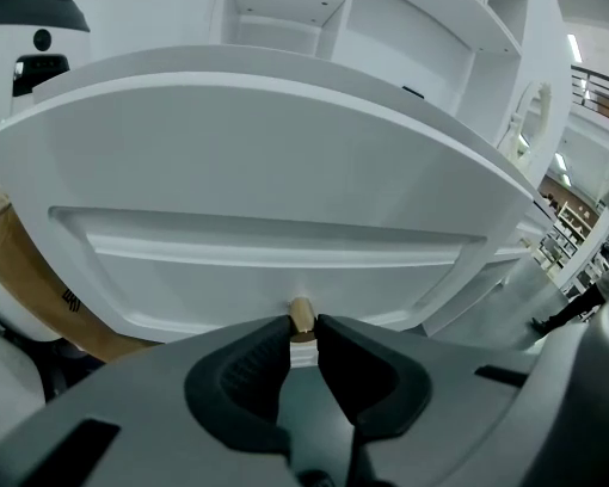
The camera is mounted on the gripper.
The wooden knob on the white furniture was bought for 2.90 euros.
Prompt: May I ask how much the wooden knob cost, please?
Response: 2.90 euros

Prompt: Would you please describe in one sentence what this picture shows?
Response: A dark gripper is positioned at a wooden knob on the front of a white piece of furniture with shelves above it, in a large indoor space.

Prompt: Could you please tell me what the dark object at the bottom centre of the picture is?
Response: It is a gripper with two black fingers.

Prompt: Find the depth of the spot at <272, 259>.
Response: 107 mm

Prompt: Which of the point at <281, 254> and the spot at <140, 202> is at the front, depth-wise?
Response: The spot at <140, 202>

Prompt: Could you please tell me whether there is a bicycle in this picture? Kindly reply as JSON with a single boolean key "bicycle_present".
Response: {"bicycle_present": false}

